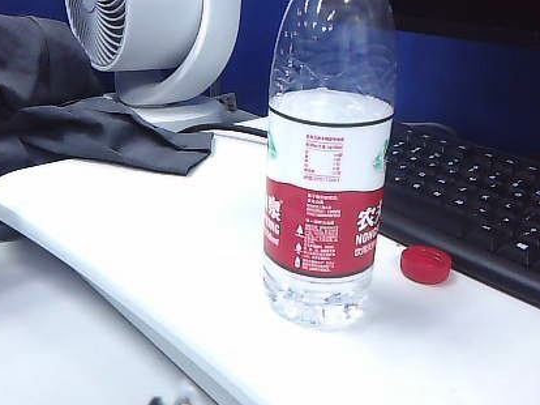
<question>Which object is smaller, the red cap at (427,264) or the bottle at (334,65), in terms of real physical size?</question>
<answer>red cap</answer>
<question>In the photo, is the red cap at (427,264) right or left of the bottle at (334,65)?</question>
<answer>right</answer>
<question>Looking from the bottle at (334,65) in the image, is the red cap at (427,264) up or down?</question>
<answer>down</answer>
